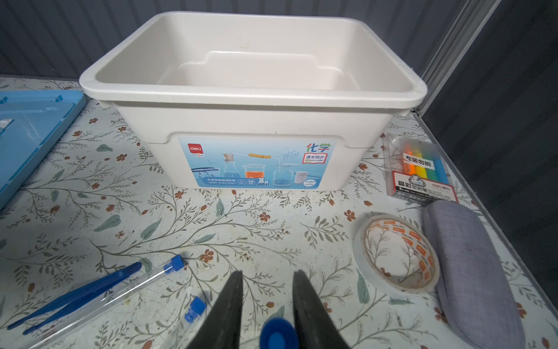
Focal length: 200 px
### Switching sharp focus from the blue cap located at (277, 337) to the blue tweezers located at (76, 298), should the focus distance move nearer or farther?
Farther

### If the blue tweezers located at (76, 298) and the blue cap located at (277, 337) swapped places, would the blue tweezers located at (76, 298) end up farther right in the picture?
Yes

### Suppose the blue tweezers located at (76, 298) was the goal and the gripper had been traveling to the right as the camera sees it. Has it overshot or stopped short?
Overshot

### If a hook dragged the grey case located at (477, 301) horizontally until it reached the nearer side edge of the picture, would it move left or right?
Right

